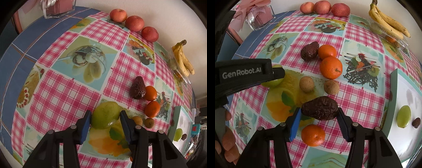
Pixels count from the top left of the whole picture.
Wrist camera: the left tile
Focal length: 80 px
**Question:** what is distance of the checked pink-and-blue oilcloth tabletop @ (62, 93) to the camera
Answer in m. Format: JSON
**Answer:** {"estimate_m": 0.127}

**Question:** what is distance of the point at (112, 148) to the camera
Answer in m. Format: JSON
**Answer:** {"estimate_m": 0.126}

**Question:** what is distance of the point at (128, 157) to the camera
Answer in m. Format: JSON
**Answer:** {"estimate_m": 0.127}

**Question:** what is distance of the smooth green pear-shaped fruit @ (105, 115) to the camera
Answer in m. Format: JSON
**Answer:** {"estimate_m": 0.098}

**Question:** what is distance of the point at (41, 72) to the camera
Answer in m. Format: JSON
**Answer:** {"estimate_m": 0.122}

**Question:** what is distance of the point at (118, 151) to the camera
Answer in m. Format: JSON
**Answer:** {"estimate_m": 0.127}

